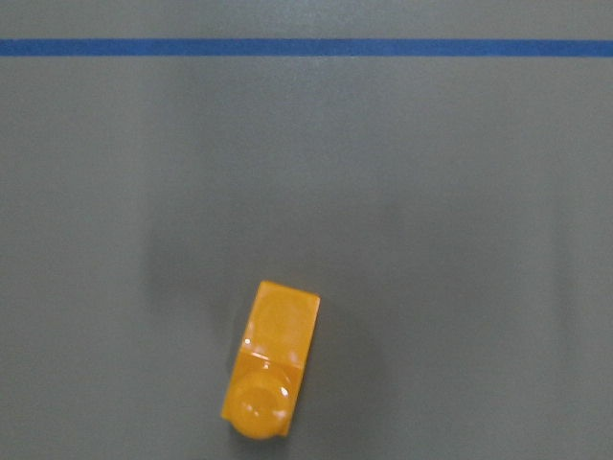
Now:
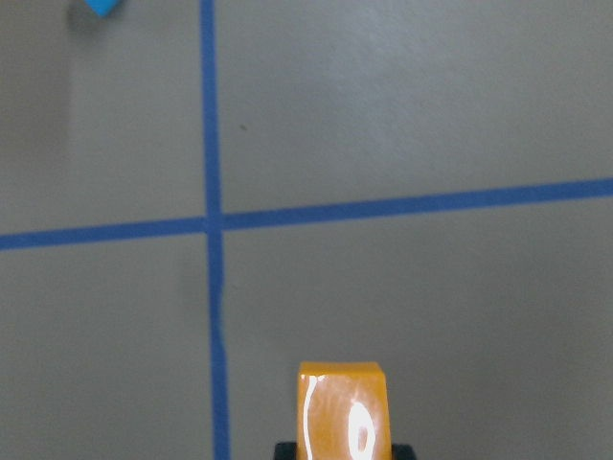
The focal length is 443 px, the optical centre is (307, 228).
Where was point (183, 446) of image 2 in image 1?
out of view
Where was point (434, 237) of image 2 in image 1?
[174, 82]
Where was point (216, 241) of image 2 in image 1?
out of view
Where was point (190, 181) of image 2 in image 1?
out of view
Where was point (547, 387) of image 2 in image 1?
[258, 228]
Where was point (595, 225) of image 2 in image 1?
[324, 84]
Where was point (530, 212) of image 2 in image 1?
[267, 66]
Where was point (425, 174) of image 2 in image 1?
[174, 20]
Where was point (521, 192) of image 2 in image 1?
[262, 46]
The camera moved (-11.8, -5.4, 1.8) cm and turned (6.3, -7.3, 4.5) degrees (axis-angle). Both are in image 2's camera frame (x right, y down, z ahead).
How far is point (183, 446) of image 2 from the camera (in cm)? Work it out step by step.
Same point in image 1: out of view, so can't triangulate
Depth ≈ 24.6 cm
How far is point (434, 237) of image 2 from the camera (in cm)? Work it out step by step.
Same point in image 1: (174, 82)
Lens distortion: small
Without the rotation = (174, 82) rotated by (-6.3, 7.3, -4.5) degrees = (228, 146)
Disparity in x = 228 − 434 = -206 px
Pixels from centre = 228 − 307 = -79 px
Depth = (focal length × move right − pixels from centre × move ahead) ÷ disparity = (443 × (-11.8) − (-79) × 1.8) ÷ (-206) = (-5227.4 − (-142.2)) ÷ (-206) = -5085.2 ÷ (-206) = 24.7 cm
